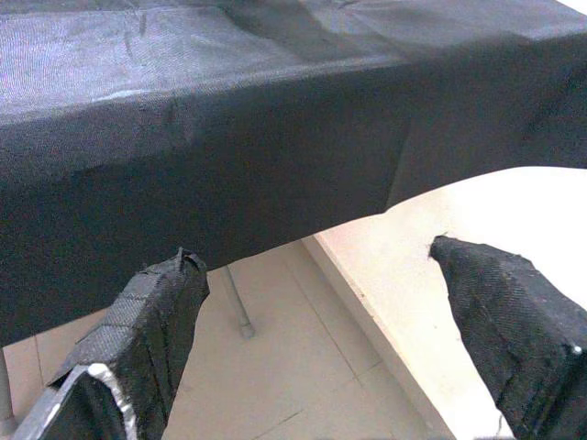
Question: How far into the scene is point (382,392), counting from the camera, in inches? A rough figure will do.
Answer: ~31 in

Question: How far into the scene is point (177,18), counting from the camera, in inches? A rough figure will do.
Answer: ~8 in

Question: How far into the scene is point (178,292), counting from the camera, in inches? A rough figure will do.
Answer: ~3 in

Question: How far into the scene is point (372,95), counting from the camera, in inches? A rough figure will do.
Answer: ~8 in

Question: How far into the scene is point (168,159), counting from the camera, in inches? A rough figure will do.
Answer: ~7 in

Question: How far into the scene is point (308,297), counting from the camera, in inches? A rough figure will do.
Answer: ~35 in

